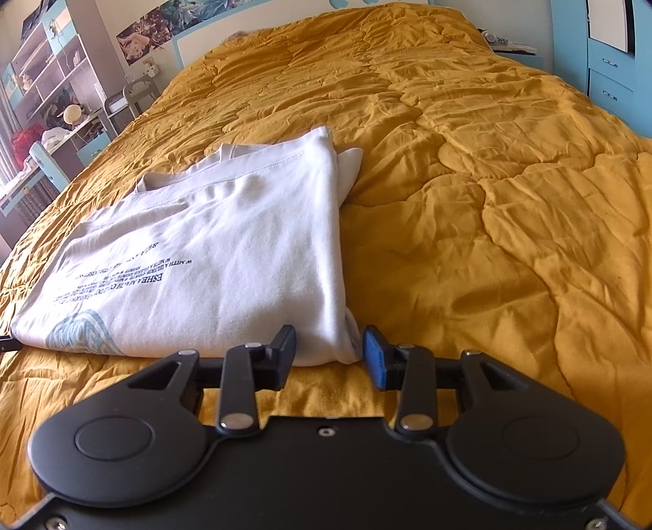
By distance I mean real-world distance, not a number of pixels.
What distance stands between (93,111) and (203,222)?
199.7 cm

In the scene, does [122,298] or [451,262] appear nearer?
[451,262]

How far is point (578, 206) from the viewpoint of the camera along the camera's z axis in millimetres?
188

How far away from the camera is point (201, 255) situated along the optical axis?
0.221 metres

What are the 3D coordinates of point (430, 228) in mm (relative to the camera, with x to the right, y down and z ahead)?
(73, -25, 208)

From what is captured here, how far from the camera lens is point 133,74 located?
1510mm

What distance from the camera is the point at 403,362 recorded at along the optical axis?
0.094 meters

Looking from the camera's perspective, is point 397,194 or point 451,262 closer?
point 451,262

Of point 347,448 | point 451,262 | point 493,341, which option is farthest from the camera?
point 451,262

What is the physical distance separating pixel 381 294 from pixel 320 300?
0.134 ft

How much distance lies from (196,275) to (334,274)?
0.355ft

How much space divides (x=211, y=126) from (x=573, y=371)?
28.91 inches

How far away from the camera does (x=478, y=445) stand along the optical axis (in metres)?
0.045

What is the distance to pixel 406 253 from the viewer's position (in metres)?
0.200

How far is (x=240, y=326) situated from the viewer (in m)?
0.168

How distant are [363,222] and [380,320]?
0.091 m

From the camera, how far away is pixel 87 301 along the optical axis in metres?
0.241

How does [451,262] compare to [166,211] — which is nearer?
[451,262]

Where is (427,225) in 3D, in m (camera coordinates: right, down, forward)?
(0.072, -0.027, 0.211)

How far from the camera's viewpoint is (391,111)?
1.303ft

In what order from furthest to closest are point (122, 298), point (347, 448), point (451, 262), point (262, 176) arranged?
point (262, 176) > point (122, 298) > point (451, 262) > point (347, 448)

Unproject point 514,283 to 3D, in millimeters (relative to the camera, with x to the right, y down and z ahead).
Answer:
(112, 12, 158)

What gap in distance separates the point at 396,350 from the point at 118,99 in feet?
6.652
